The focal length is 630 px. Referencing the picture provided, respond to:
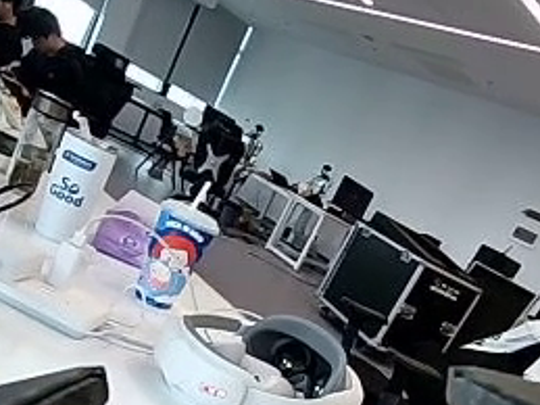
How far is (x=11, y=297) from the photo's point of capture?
695mm

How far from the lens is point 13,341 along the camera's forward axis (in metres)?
0.627

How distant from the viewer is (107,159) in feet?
3.396

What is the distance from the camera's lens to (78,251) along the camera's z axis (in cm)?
74.6

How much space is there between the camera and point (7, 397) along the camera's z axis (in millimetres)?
74
